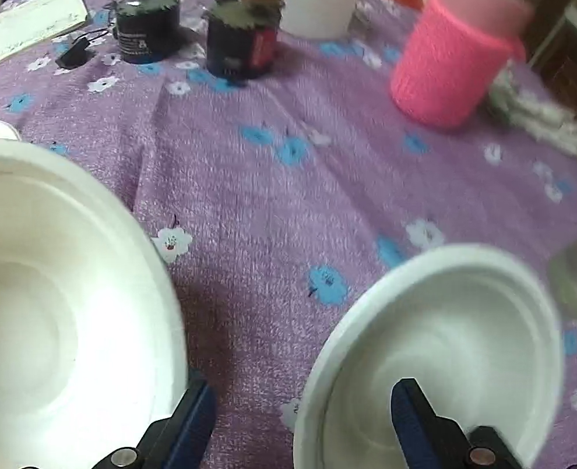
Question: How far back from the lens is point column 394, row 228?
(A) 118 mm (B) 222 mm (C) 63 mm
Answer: (B)

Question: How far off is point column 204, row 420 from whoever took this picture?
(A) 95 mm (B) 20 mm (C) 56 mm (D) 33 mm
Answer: (A)

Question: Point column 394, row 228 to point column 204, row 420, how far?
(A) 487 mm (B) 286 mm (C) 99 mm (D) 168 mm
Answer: (D)

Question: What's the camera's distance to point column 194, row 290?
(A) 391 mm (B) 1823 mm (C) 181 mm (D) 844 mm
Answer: (C)

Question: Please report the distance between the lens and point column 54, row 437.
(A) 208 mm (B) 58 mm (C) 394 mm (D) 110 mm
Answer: (D)

